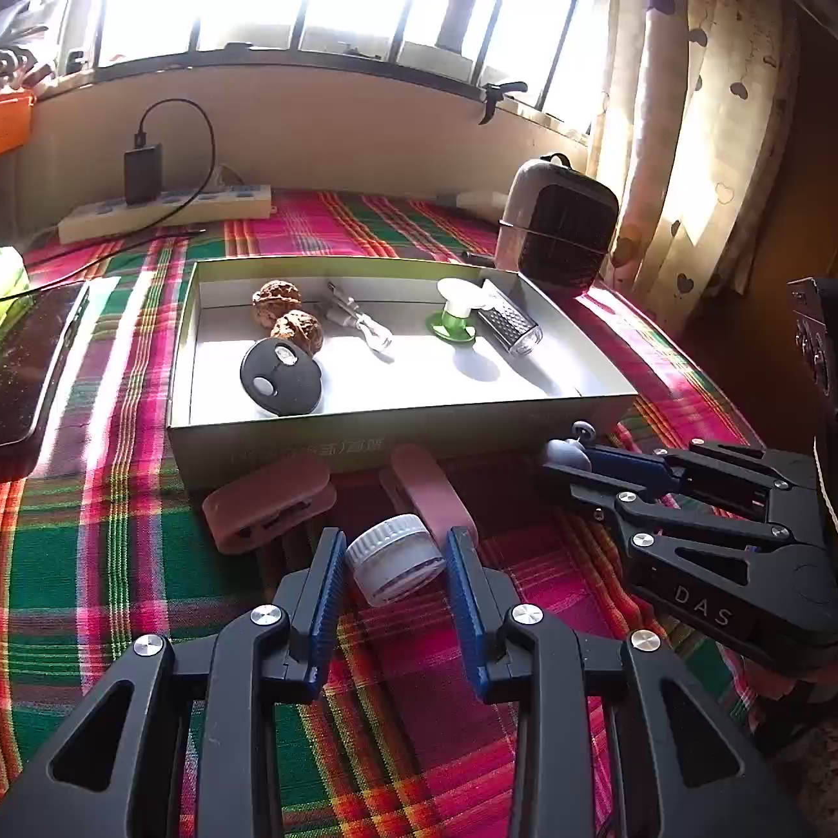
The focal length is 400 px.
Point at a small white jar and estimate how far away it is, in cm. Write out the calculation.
Position in the image: (394, 557)
Opposite edges: (354, 581), (432, 537)
Apparent span = sqrt((432 - 354)^2 + (581 - 537)^2) = 90 px
Real span: about 2.6 cm
Depth = focal length * real span / apparent span = 400 * 2.6 / 90 = 11.6 cm
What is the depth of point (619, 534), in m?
0.117
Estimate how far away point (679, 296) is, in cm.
73.3
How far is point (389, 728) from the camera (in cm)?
10.3
